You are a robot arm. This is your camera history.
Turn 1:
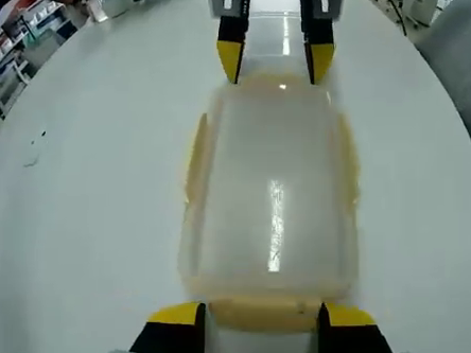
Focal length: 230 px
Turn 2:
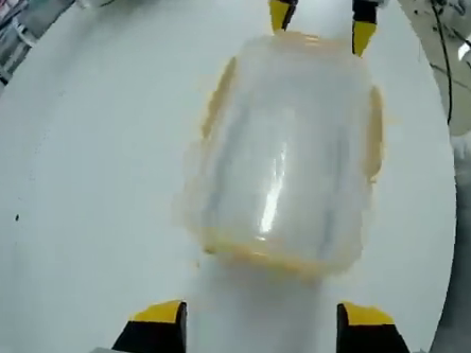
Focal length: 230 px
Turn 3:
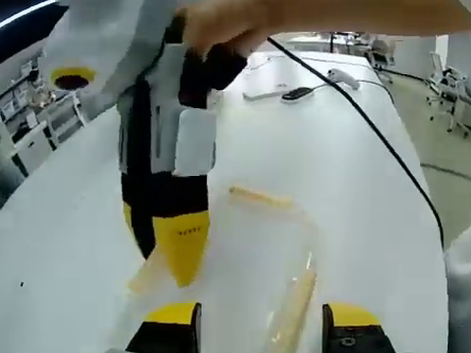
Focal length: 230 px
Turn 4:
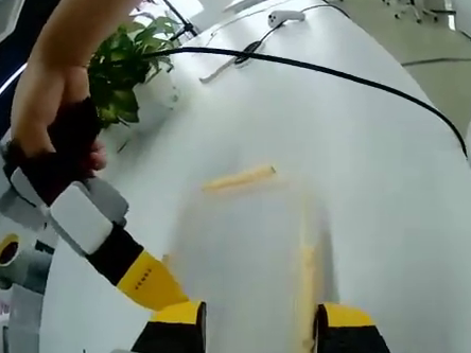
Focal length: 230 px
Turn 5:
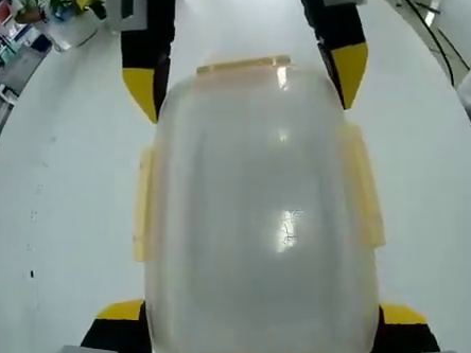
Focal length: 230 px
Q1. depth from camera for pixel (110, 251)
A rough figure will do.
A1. approximately 7 inches

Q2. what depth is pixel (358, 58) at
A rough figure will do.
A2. approximately 4 inches

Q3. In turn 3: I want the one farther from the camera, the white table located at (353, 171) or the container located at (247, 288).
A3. the white table

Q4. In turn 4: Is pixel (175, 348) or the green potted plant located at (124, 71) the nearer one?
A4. pixel (175, 348)

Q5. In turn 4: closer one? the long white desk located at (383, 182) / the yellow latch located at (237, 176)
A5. the long white desk

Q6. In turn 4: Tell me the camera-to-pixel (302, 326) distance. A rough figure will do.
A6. approximately 6 inches

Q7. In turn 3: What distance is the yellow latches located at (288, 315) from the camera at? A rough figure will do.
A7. approximately 7 inches

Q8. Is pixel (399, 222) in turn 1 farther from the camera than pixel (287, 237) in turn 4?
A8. no

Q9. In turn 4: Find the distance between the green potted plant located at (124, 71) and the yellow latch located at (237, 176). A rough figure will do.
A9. approximately 16 inches

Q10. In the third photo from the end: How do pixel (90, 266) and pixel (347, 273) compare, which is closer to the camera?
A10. pixel (347, 273)

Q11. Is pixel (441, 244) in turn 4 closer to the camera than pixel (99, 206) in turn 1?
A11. yes

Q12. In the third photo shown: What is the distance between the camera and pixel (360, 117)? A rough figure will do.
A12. approximately 17 inches

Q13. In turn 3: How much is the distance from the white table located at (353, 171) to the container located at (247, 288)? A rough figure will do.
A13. approximately 9 inches

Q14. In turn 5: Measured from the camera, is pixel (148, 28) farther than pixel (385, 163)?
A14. no

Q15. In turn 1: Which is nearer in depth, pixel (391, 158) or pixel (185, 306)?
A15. pixel (185, 306)

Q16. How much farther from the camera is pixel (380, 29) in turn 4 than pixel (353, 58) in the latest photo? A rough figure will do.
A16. 66 inches

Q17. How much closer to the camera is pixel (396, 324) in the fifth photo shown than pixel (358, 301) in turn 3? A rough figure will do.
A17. 4 inches

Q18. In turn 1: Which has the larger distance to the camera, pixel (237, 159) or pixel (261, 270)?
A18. pixel (237, 159)

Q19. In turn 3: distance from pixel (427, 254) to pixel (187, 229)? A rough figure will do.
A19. approximately 10 inches

